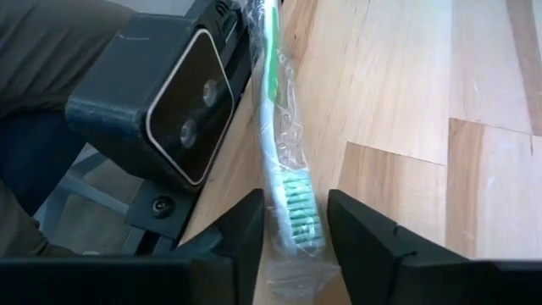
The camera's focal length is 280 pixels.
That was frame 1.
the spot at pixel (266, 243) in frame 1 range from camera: 4.0 inches
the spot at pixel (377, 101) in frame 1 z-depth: 4.7 inches
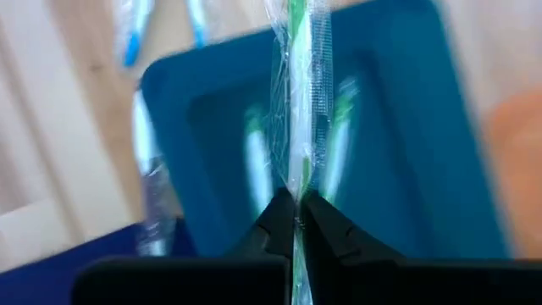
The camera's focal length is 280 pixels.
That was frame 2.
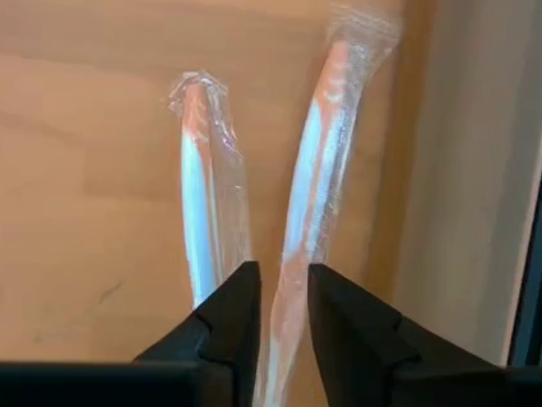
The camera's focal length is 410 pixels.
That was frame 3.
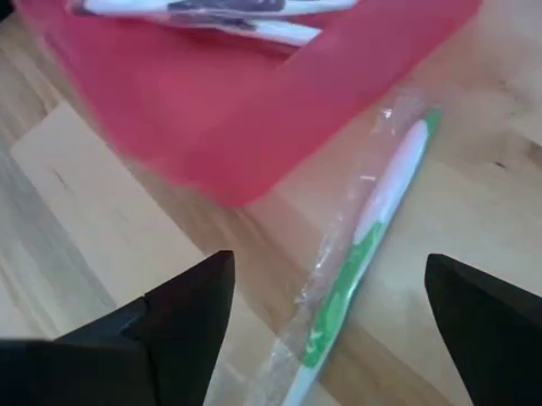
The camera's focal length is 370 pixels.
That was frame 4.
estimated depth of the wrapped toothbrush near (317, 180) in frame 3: 6.2 inches
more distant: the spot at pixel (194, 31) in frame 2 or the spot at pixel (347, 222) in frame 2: The spot at pixel (194, 31) in frame 2
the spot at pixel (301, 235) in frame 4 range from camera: 6.2 inches
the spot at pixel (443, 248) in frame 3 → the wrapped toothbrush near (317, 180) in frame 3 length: 2.2 inches
